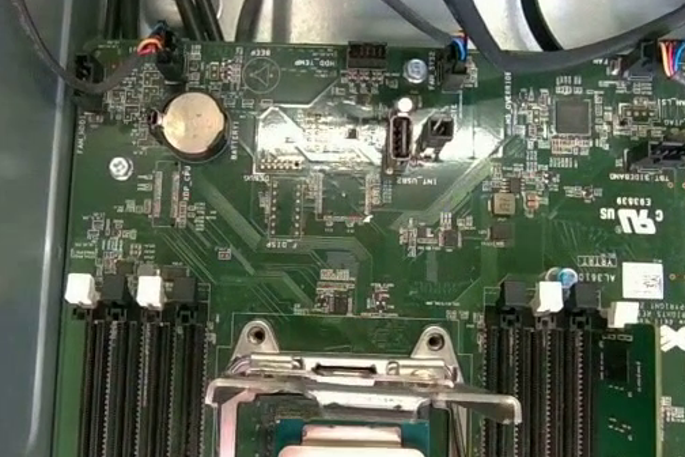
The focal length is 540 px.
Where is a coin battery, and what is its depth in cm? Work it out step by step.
Location: (192, 125)
Opposite edges: (172, 96), (210, 159)
Span in pixels = √((210 - 172)² + (159 - 96)²) = 74 px
Real span ≈ 2.3 cm
Distance from the camera = focal length · real span / span in pixels = 540 · 2.3 / 74 = 16.8 cm
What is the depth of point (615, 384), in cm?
15.3
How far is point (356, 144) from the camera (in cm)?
17.4
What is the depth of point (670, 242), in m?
0.17
